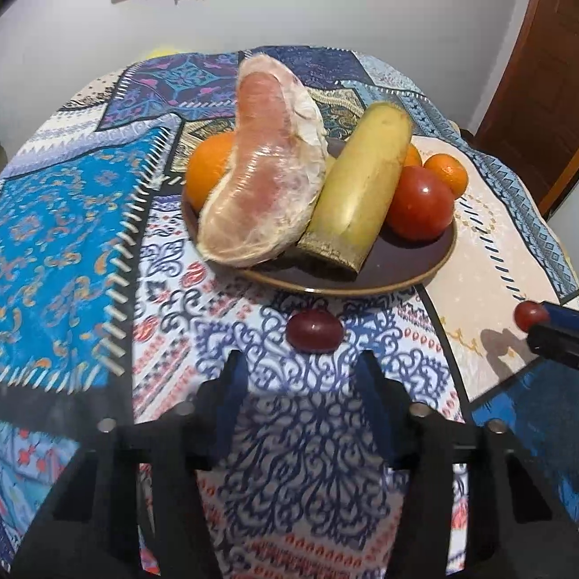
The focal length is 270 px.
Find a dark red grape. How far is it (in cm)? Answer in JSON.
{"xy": [314, 331], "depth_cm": 12.9}
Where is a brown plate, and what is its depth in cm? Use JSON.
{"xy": [409, 271], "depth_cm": 13.8}
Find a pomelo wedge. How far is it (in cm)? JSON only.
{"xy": [262, 178], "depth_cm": 11.4}
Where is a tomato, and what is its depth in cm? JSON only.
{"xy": [420, 202], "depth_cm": 14.3}
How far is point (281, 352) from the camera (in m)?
0.13
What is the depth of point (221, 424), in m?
0.07
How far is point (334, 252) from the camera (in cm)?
12.1
